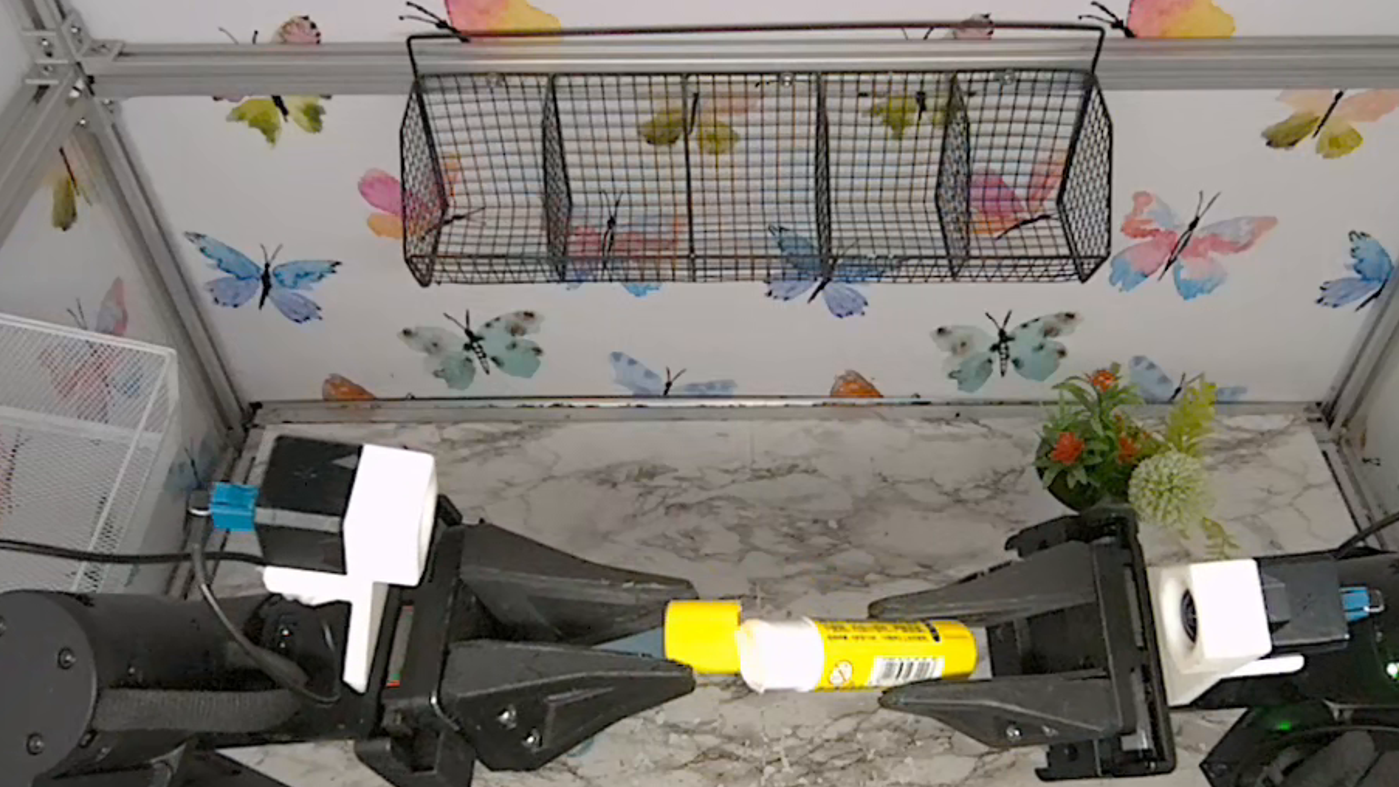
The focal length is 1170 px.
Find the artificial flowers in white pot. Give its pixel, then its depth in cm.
(1100, 443), 99.0 cm
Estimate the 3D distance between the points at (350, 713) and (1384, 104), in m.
1.022
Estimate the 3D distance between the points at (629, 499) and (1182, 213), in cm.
59.6
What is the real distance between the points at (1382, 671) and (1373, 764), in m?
0.057
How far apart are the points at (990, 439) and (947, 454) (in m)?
0.048
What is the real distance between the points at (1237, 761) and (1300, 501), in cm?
77.7
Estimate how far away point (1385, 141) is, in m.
1.027
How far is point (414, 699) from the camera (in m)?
0.374
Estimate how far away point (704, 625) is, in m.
0.390
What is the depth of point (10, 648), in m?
0.351
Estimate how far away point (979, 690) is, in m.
0.411
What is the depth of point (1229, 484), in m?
1.183
